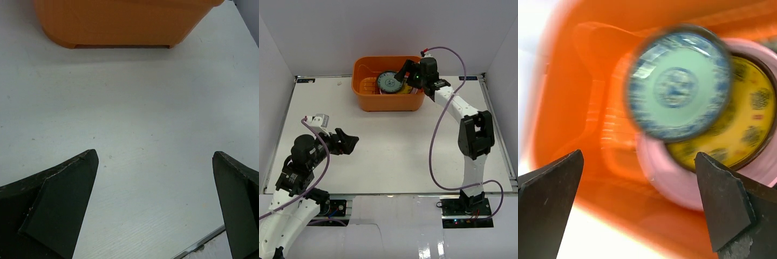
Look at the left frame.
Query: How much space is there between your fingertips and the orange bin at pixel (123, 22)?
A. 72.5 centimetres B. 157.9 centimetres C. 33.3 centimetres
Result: C. 33.3 centimetres
